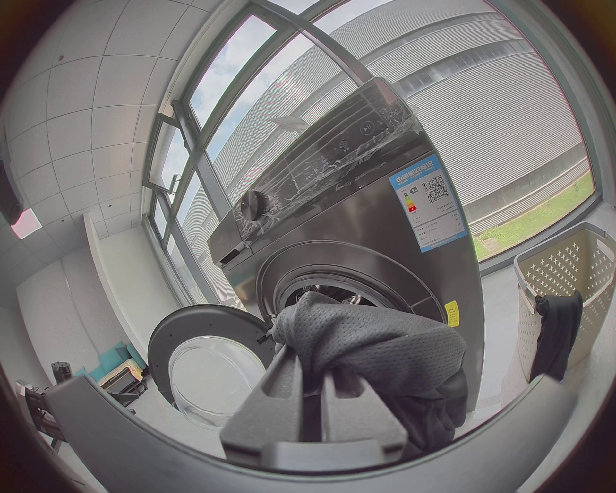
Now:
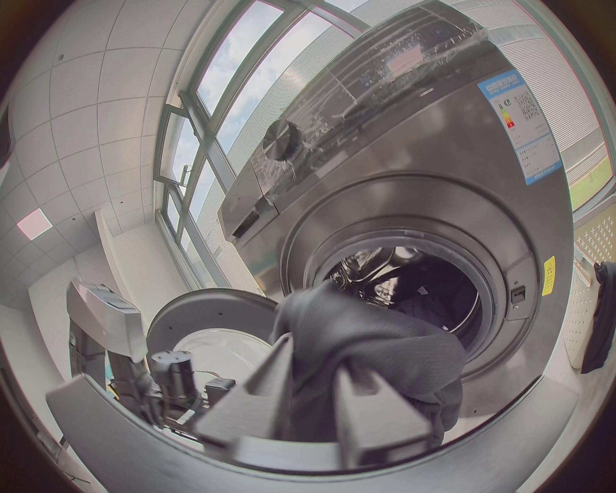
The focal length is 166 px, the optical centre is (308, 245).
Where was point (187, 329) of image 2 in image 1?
[184, 336]
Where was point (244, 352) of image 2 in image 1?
[229, 353]
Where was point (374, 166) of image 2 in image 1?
[312, 235]
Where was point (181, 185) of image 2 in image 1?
[169, 192]
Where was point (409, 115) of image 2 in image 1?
[335, 204]
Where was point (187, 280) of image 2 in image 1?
[171, 284]
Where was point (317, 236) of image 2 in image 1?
[280, 272]
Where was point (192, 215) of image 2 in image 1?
[178, 222]
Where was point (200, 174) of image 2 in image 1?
[188, 184]
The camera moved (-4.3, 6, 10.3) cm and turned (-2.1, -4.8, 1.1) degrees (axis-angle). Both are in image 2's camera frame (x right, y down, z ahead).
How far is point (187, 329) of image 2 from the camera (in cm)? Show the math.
Match in image 1: (184, 336)
Lens distortion: too large to triangulate
Depth by eye: about 28.0 cm
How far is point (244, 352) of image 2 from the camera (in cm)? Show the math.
Match in image 1: (229, 353)
Lens distortion: too large to triangulate
Depth by eye: about 27.8 cm
